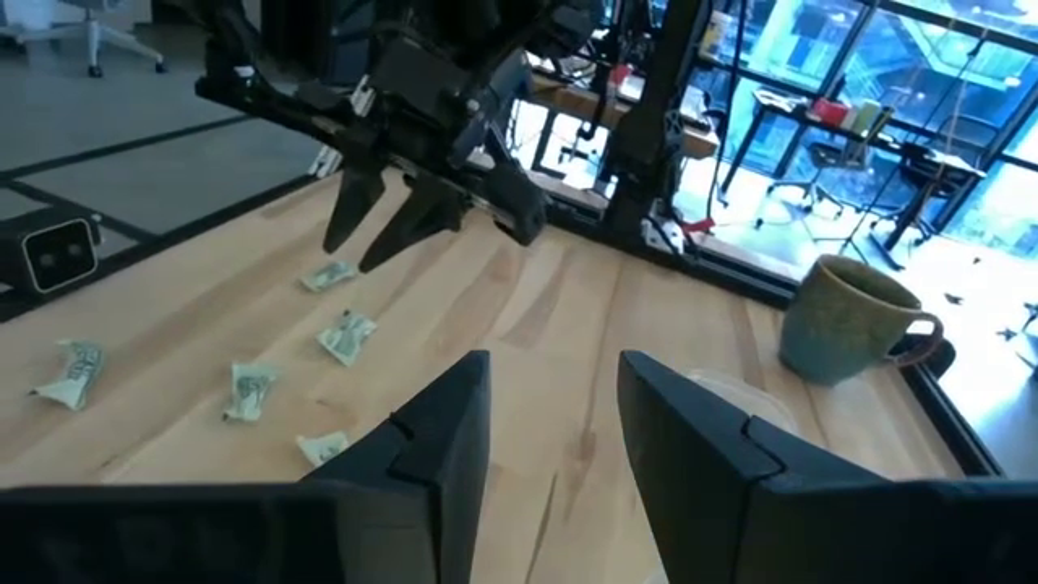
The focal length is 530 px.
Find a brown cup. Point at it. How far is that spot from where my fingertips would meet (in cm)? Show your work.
Where the fingertips would meet: at (567, 380), depth ≈ 10.9 cm
Brown cup: at (852, 313), depth ≈ 48.7 cm
Ahead = object depth - fingertip depth = 48.7 - 10.9 = 37.8 cm
Right of the fingertips ≈ 30.1 cm
Down from the fingertips ≈ 0.4 cm
Straight-line distance = √(ahead² + right² + down²) = √(37.8² + 30.1² + 0.4²) = 48.3 cm
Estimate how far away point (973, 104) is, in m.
3.546
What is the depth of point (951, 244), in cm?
381.0
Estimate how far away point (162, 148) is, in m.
2.429
